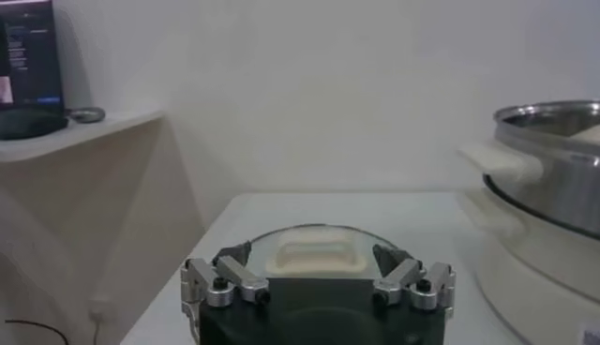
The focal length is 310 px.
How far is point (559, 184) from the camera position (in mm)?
252

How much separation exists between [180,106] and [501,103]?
26.90 inches

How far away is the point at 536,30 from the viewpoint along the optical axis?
567 mm

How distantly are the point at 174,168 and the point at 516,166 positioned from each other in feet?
2.291

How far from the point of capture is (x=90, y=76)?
2.317 ft

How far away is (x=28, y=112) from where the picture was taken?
479 mm

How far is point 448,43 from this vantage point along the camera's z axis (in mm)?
593

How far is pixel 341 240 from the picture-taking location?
1.323ft

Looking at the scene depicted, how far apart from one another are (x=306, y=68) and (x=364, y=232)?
1.150ft

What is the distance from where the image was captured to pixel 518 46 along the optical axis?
0.579 metres

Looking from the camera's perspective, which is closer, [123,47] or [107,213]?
[123,47]

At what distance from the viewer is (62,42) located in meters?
0.688

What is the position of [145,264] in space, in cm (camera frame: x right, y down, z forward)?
(-44.2, 25.8, 87.0)

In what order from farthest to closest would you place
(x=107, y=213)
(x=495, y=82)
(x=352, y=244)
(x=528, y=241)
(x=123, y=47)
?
(x=107, y=213) > (x=123, y=47) > (x=495, y=82) > (x=352, y=244) > (x=528, y=241)

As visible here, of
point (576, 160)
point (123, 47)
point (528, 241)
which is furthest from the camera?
point (123, 47)

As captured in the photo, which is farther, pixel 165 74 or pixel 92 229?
pixel 92 229

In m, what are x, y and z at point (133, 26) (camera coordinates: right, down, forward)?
(-0.362, -0.316, 0.658)

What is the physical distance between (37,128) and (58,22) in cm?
35.2

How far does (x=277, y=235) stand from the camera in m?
0.542

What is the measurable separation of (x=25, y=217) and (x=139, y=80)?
56.3cm

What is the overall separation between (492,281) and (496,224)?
0.102m

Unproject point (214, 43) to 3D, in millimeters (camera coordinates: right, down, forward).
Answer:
(-185, -275, 649)

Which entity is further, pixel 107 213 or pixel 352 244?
pixel 107 213
